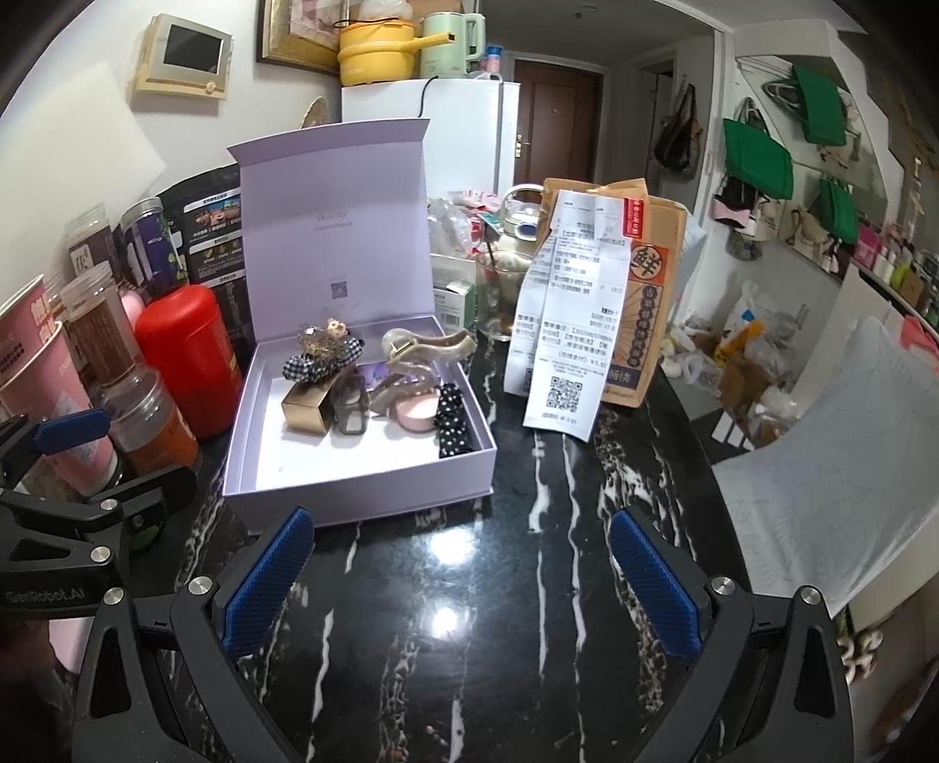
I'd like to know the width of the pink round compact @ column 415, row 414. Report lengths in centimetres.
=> About 4.1 cm, judging by the image.
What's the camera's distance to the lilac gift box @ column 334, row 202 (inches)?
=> Depth: 13.7 in.
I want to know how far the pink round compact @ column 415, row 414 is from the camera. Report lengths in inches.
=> It's roughly 13.6 in from the lens.
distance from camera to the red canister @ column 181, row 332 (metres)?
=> Estimated at 0.258 m.
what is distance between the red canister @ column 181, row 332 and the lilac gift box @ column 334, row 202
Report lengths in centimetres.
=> About 21.8 cm, straight-line.
